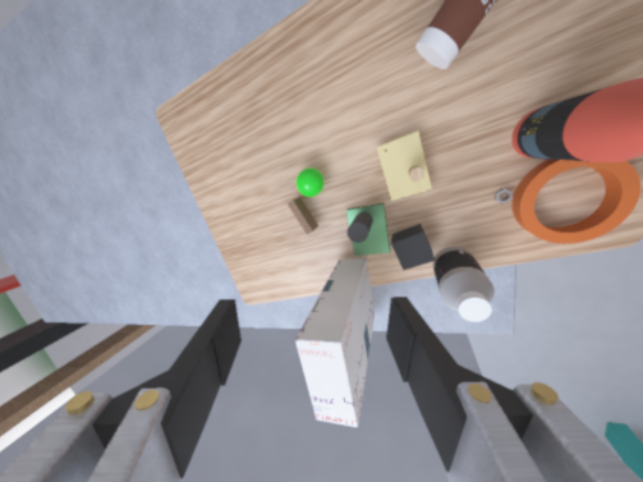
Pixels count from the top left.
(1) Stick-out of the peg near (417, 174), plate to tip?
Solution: 5.0 cm
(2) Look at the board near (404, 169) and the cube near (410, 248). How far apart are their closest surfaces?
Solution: 4.8 cm
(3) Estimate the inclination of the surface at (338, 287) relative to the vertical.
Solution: 0 degrees
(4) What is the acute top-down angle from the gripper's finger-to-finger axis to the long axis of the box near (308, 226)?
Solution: 56 degrees
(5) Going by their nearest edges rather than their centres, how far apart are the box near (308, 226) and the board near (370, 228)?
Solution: 5.4 cm
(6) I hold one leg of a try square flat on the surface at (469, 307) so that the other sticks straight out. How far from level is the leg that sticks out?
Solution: 89 degrees
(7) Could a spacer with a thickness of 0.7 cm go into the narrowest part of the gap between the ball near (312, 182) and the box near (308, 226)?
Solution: yes
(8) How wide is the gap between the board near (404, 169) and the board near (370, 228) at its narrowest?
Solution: 1.3 cm
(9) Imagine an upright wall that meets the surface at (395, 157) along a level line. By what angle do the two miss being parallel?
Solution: 90 degrees
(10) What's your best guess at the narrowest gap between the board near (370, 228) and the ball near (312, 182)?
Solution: 4.8 cm
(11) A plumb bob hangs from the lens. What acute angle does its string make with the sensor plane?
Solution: 64 degrees
